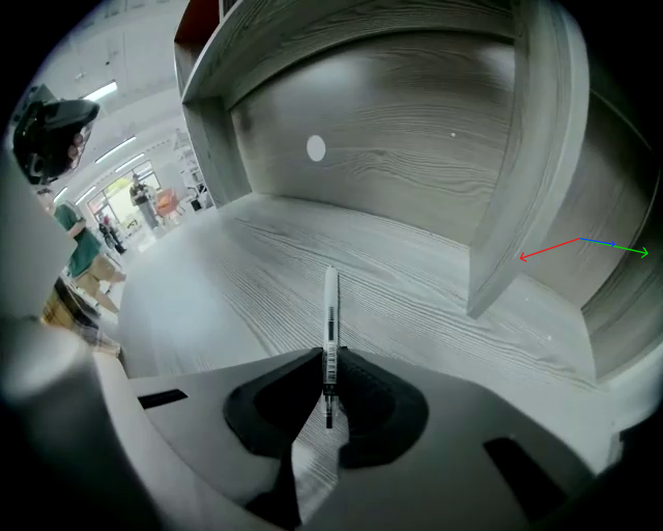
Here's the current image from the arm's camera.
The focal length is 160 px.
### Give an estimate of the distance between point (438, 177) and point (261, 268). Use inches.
10.5

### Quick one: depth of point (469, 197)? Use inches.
6.2

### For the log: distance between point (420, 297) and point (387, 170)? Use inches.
7.4

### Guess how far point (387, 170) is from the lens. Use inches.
8.2

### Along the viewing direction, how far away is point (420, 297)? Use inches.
5.6

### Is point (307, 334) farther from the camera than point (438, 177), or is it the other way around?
point (438, 177)

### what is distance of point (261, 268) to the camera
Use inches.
7.6

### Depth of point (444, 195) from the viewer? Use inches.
7.0

